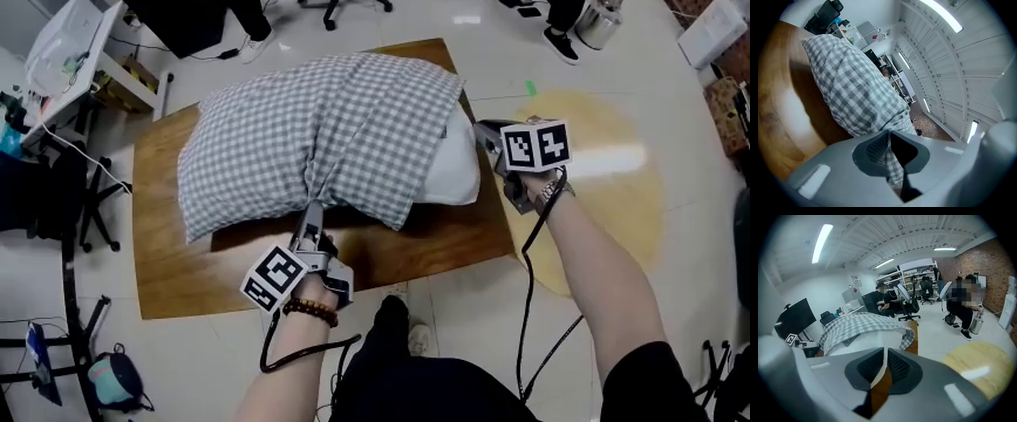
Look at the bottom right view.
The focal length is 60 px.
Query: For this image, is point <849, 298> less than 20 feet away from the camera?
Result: yes
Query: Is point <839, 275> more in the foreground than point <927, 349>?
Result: no
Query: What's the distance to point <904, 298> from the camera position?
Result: 4.1 feet
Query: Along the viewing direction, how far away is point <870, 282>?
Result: 10.8 feet
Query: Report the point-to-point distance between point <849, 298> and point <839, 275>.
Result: 3.8 feet
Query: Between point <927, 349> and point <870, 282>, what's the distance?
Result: 12.6 feet
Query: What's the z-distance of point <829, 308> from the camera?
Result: 5.3 feet
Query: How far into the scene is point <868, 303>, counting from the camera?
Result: 5.7 feet
